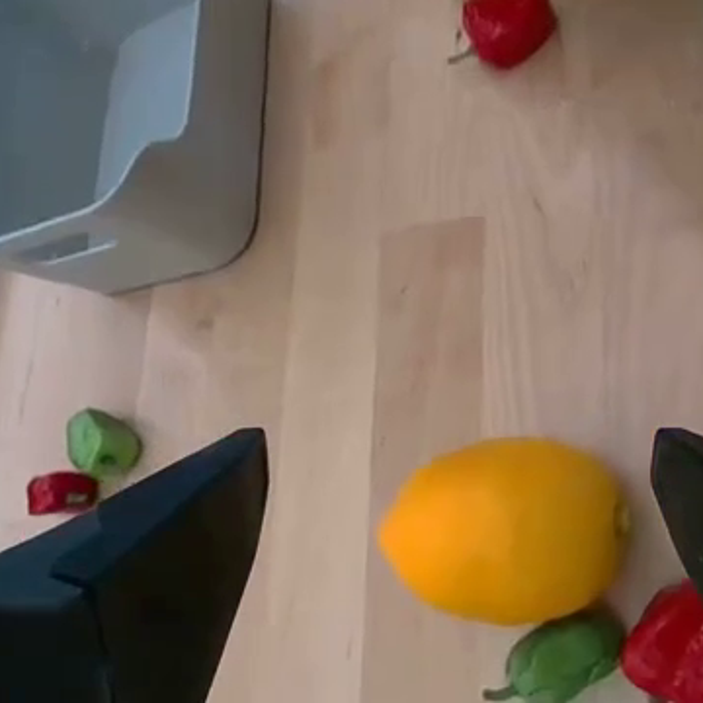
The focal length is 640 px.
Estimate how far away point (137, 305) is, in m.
0.347
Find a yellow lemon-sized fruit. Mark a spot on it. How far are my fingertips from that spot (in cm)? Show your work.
Where the fingertips would meet: at (464, 469), depth ~ 11.0 cm
Yellow lemon-sized fruit: at (502, 528), depth ~ 17.5 cm
Forward = object depth - fingertip depth = 17.5 - 11.0 = 6.5 cm
Right of the fingertips ~ 1.7 cm
Down from the fingertips ~ 2.8 cm
Distance = sqrt(forward**2 + right**2 + down**2) = sqrt(6.5**2 + 1.7**2 + 2.8**2) = 7.3 cm
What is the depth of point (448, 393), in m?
0.251
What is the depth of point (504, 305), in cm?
24.9
